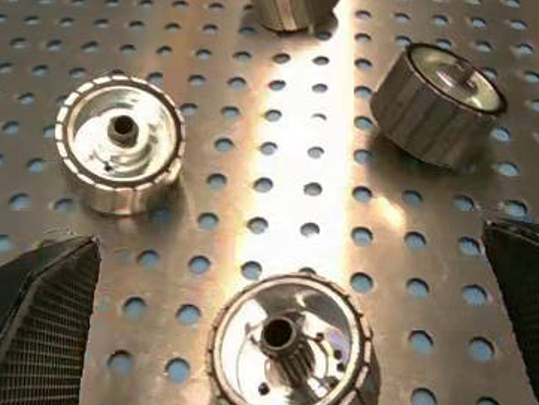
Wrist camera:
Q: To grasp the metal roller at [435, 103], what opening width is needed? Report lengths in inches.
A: Looks like 1.5in.
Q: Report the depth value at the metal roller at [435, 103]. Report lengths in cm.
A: That's 17.6cm.
